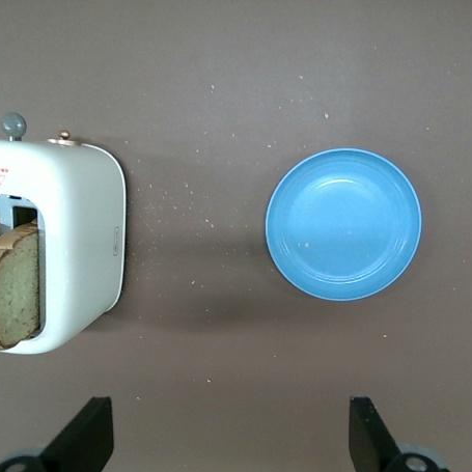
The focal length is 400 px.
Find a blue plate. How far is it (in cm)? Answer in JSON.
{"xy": [342, 218], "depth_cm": 53.1}
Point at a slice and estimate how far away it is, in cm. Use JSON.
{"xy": [3, 280], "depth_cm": 35.1}
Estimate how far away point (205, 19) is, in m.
0.493
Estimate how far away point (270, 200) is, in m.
0.516
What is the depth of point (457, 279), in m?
0.551
